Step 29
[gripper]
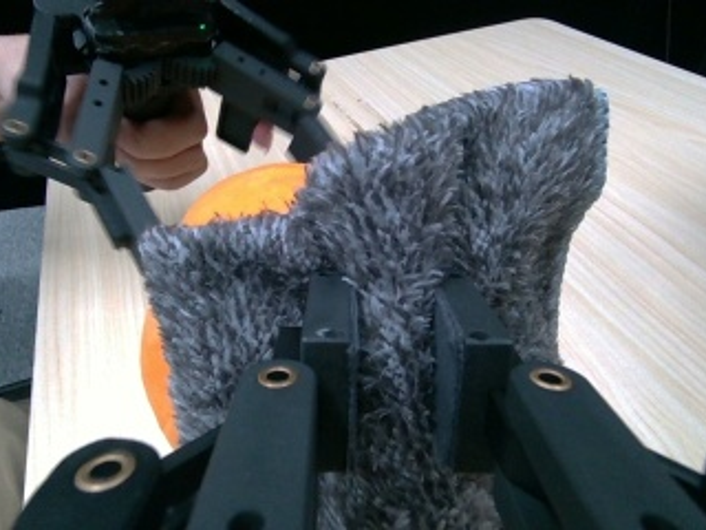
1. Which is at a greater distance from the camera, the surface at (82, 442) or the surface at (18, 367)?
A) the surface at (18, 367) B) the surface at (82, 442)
A
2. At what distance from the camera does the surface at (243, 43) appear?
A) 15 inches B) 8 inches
B
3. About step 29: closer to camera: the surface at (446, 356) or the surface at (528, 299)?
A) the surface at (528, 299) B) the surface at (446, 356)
B
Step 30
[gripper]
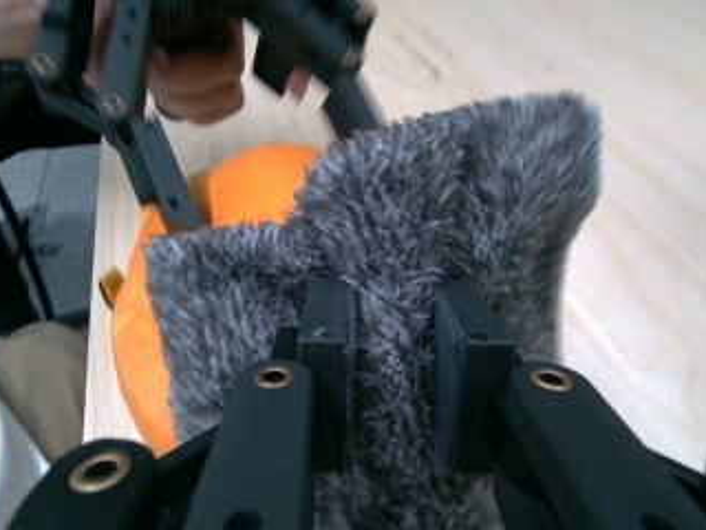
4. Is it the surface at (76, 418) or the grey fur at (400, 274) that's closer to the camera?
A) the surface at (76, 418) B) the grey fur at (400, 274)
B
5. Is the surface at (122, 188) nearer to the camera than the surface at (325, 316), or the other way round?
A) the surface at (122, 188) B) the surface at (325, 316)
B
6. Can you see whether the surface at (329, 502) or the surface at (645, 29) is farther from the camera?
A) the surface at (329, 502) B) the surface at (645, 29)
B
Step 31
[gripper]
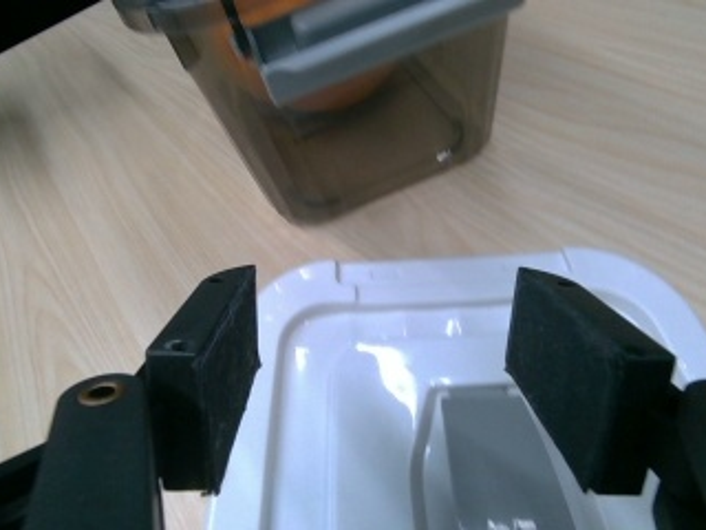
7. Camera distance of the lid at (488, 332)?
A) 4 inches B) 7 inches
B
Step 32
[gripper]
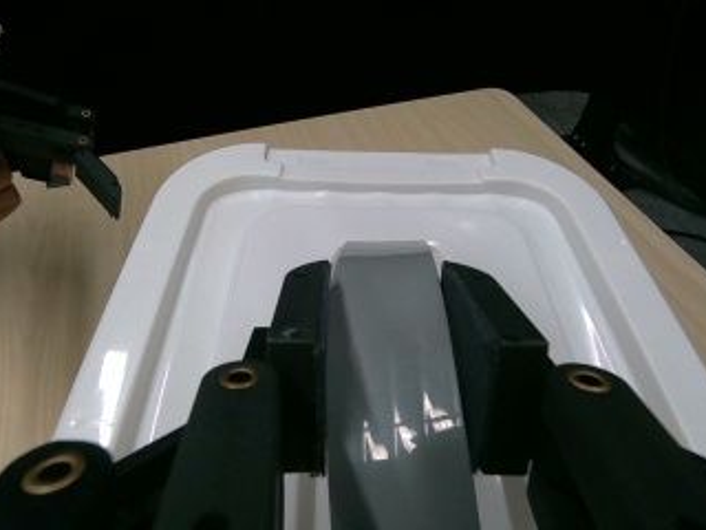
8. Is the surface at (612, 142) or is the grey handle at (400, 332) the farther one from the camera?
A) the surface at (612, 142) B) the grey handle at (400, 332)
A
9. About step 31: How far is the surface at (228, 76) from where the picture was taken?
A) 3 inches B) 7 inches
B
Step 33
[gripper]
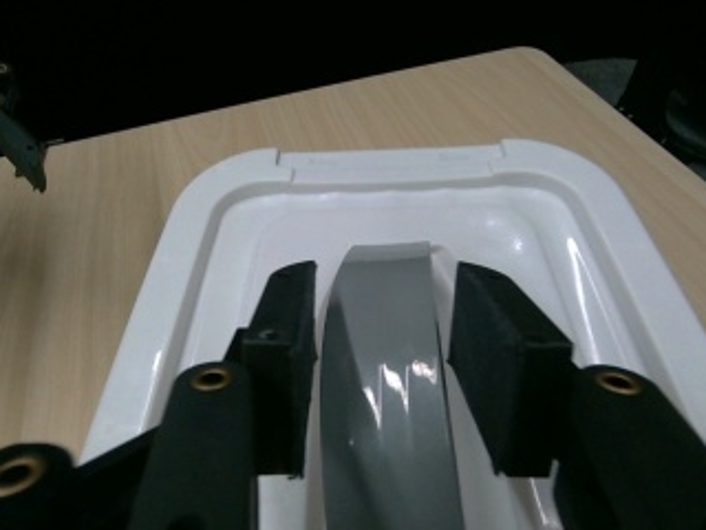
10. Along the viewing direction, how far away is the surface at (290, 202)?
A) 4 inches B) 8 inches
B
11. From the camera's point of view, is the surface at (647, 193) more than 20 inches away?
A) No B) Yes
A
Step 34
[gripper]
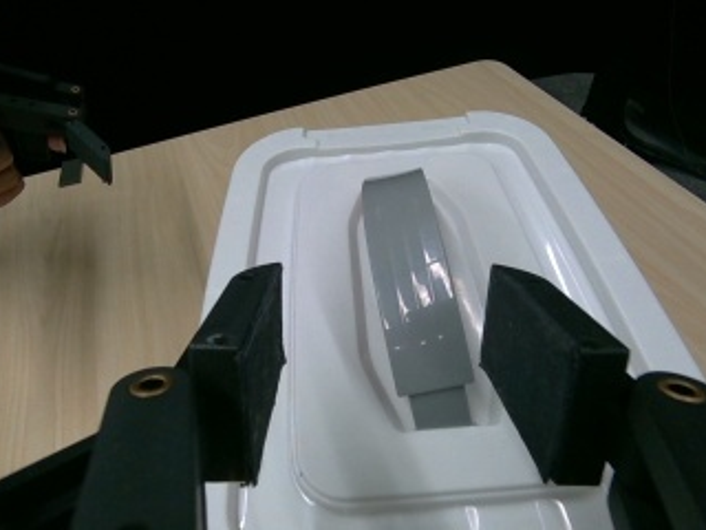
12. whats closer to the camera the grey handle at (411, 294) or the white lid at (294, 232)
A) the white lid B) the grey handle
B
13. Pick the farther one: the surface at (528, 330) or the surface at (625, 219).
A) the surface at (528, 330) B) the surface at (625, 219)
B
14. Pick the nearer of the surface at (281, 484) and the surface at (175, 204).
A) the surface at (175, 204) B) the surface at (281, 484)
B
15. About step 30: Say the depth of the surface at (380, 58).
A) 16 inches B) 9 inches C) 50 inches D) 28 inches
A
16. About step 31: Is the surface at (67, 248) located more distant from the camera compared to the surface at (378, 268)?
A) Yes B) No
A
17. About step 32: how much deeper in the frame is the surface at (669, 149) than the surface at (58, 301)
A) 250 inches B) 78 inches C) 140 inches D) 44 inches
D
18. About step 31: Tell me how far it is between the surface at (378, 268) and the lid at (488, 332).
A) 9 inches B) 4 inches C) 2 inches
C
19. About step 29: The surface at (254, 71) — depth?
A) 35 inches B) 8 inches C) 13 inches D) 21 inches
B
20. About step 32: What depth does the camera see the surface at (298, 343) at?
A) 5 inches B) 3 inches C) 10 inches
B
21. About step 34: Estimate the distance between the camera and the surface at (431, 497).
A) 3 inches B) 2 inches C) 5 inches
C
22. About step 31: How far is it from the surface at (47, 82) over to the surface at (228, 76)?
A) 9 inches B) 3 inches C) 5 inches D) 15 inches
D
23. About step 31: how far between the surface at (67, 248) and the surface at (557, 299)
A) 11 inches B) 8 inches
A
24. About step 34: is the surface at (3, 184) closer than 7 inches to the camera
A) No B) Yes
A
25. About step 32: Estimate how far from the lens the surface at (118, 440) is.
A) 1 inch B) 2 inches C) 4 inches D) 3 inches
C
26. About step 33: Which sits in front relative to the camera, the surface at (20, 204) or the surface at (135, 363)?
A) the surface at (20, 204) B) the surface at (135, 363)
B
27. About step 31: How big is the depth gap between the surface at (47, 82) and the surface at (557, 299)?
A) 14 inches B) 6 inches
A
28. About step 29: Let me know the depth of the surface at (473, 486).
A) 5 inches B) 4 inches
B
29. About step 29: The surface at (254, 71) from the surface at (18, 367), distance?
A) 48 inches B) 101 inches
A
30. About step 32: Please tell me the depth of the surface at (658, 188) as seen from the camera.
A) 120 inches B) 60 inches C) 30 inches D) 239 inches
B
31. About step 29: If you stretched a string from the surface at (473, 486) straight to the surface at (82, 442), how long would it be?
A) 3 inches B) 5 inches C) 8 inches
C
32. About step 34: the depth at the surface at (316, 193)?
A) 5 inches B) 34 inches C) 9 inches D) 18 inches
C
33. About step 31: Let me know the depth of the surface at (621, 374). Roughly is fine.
3 inches
